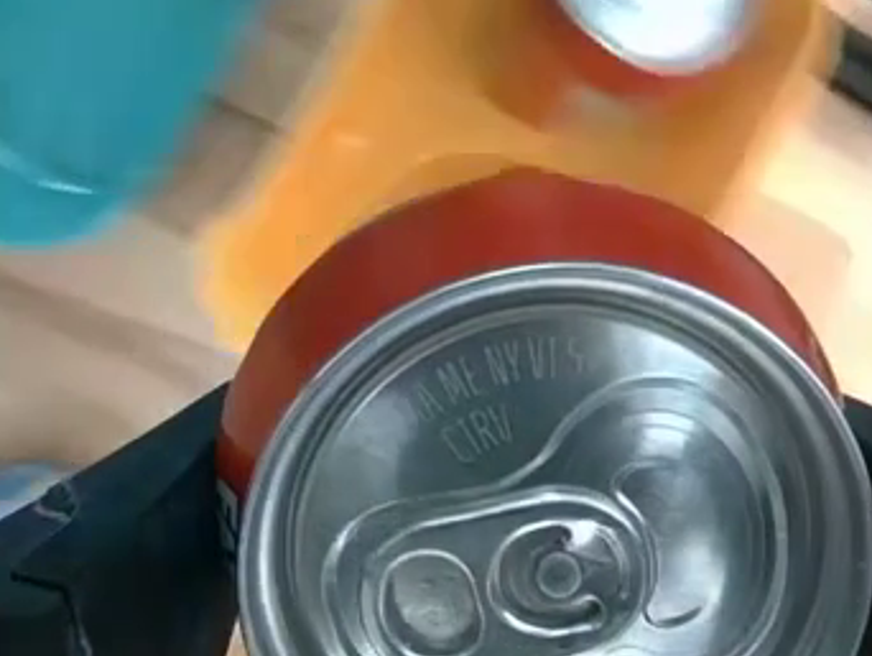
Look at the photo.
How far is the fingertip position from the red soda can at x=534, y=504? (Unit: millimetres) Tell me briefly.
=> The red soda can at x=534, y=504 sits 37 millimetres from the gripper's fingertips.
